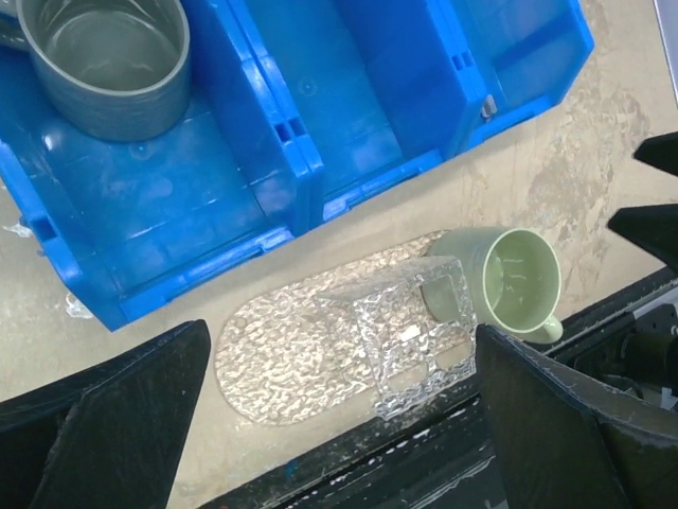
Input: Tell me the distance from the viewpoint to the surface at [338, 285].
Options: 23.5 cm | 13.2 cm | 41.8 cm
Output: 41.8 cm
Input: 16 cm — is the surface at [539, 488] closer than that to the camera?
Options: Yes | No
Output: Yes
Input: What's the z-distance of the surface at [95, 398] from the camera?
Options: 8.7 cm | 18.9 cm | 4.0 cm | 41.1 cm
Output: 8.7 cm
